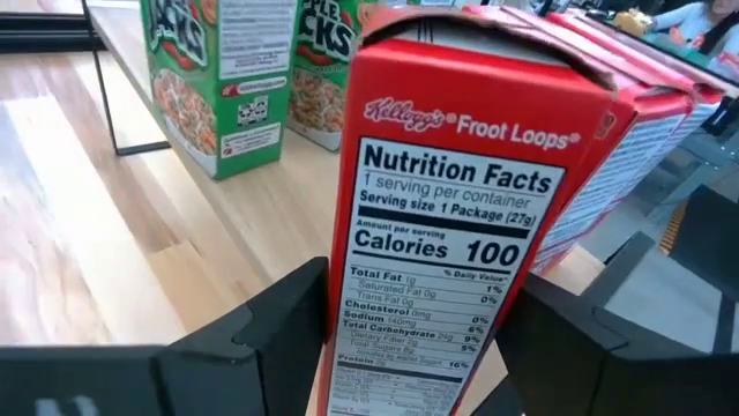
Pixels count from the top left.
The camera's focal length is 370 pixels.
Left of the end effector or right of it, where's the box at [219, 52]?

Left.

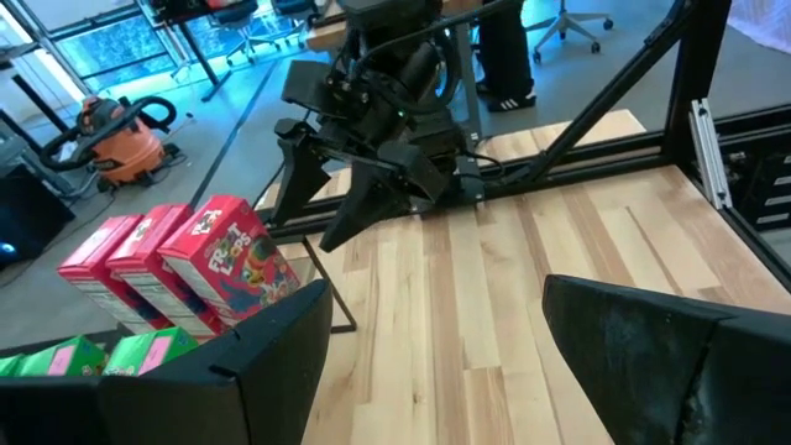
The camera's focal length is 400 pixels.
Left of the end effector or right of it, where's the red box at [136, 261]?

Left.

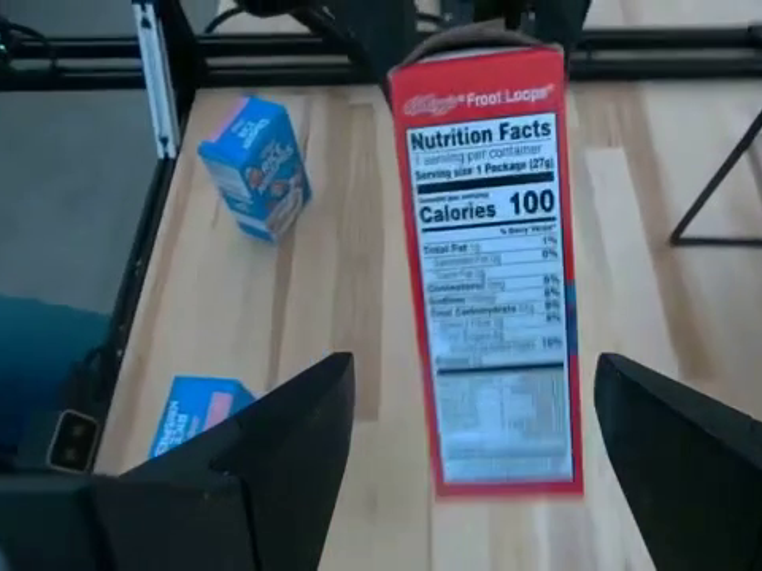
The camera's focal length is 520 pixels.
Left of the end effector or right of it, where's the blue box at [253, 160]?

Left.

